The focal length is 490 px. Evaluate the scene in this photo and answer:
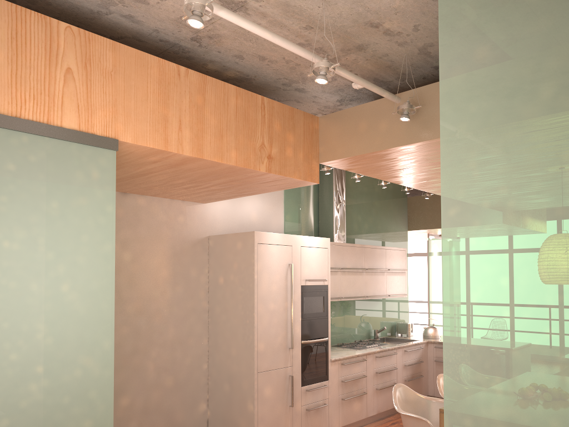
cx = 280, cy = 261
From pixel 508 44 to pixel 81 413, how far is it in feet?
9.02

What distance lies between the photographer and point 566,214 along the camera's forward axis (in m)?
1.93

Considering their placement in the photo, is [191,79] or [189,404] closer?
[191,79]

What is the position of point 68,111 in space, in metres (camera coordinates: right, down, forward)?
(-1.14, -0.81, 2.64)

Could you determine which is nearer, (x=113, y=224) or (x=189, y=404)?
(x=113, y=224)

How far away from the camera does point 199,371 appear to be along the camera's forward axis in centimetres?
515

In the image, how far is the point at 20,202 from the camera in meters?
2.45

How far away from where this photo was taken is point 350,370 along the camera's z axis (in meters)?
5.86

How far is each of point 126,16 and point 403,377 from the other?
5.52 metres

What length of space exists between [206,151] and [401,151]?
151 cm

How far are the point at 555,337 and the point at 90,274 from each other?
228cm

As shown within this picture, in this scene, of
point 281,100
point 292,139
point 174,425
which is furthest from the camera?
point 174,425

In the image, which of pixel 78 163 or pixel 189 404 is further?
pixel 189 404

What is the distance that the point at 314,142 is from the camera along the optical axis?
4.13 m

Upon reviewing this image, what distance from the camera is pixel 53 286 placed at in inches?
101

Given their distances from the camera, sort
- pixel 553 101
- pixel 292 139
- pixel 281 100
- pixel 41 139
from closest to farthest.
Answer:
pixel 553 101, pixel 41 139, pixel 292 139, pixel 281 100

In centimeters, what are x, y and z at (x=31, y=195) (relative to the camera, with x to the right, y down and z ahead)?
(-127, -33, 249)

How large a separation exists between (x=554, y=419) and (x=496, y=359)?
0.30 meters

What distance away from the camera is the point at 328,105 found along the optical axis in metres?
4.50

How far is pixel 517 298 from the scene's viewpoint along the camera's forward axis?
80.5 inches

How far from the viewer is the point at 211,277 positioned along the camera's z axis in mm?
5230

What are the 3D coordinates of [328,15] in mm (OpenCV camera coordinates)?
(289, -1478, 2957)

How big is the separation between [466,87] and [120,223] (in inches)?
130
